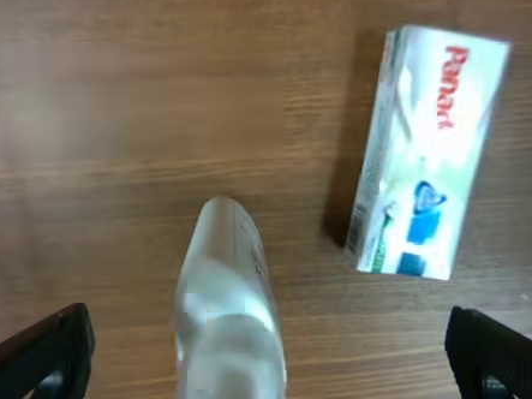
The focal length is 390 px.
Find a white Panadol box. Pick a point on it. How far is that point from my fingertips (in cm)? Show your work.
Where the fingertips would meet: at (278, 324), depth ~ 9.5 cm
White Panadol box: at (422, 152), depth ~ 18.4 cm
Forward = object depth - fingertip depth = 18.4 - 9.5 = 8.9 cm
Right of the fingertips ~ 6.7 cm
Down from the fingertips ~ -4.9 cm
Straight-line distance = sqrt(forward**2 + right**2 + down**2) = sqrt(8.9**2 + 6.7**2 + (-4.9)**2) = 12.2 cm
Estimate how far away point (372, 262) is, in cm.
19.6
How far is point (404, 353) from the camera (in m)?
0.239
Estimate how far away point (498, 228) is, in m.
0.228
